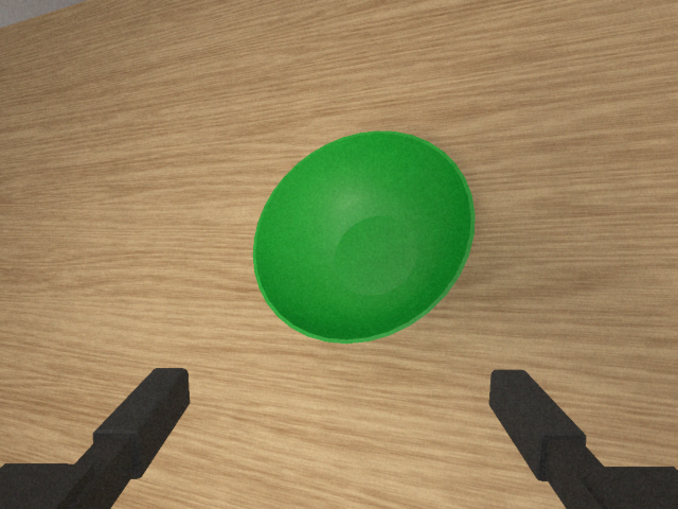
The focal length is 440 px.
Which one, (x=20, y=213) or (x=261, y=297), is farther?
(x=20, y=213)

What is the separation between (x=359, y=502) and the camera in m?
0.330

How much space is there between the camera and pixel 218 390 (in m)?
0.410

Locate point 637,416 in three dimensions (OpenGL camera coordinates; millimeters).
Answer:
(196, -106, -289)

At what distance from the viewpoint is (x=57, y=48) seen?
809 millimetres

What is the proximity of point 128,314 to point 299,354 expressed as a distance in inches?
8.68

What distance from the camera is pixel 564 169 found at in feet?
1.219

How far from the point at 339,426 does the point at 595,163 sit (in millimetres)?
301

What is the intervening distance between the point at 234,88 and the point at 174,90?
0.357 ft

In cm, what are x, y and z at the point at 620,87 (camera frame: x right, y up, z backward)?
(24.3, 14.4, -38.1)

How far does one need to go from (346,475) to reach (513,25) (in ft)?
1.480

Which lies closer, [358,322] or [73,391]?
[358,322]

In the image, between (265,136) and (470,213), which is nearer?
(470,213)

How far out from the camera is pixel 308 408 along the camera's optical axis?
37.2 centimetres

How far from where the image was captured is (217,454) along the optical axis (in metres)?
0.386

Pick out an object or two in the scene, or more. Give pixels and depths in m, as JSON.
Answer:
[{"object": "bowl", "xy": [363, 237], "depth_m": 0.412}]

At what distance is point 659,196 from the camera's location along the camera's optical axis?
1.102 feet

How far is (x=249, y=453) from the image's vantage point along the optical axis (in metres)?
0.376
